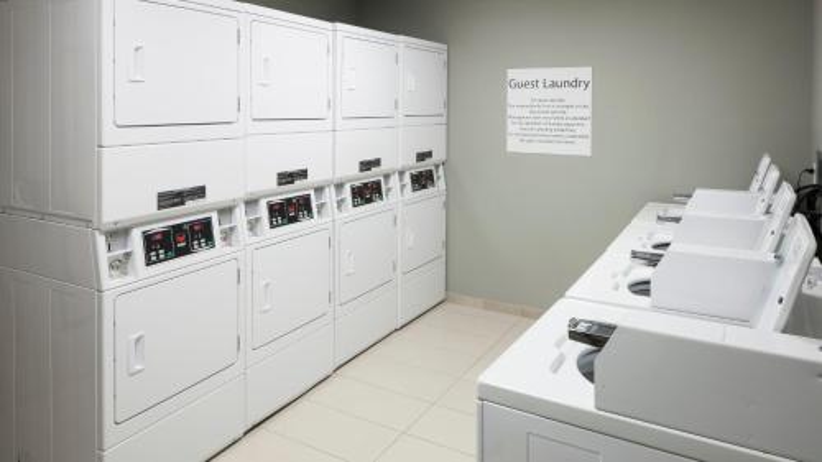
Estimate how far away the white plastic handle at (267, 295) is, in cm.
293.9
